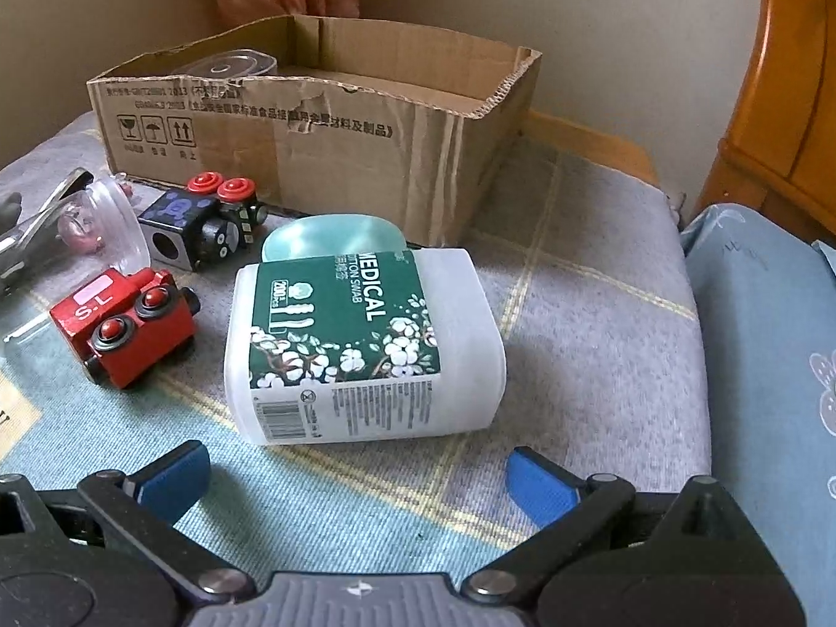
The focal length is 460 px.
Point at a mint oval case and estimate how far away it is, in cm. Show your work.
Pixel: (331, 234)
Edge pixels: (265, 240), (400, 230)
Size in the image = √((400 − 265)² + (240 − 230)²) = 135 px
Actual size ≈ 5.3 cm
Depth = focal length × actual size / size in the image = 460 × 5.3 / 135 = 18.1 cm
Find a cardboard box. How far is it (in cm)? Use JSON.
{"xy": [313, 117], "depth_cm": 19.3}
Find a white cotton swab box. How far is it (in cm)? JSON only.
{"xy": [363, 344], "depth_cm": 13.1}
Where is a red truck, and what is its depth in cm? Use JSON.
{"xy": [128, 325], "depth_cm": 15.2}
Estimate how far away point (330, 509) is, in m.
0.140
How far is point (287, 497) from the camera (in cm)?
14.2
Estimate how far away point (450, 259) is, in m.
0.156
